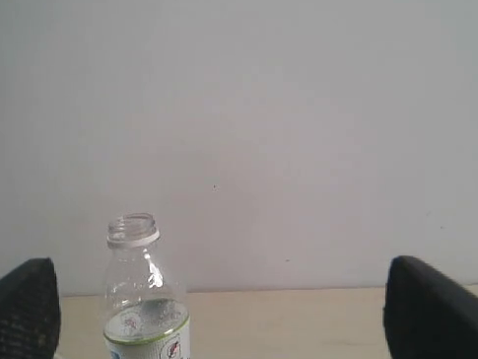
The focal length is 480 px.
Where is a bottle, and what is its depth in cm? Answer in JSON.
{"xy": [144, 309], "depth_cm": 37.3}
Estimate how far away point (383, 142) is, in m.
0.662
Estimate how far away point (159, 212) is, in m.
0.753
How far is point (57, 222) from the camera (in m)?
0.791
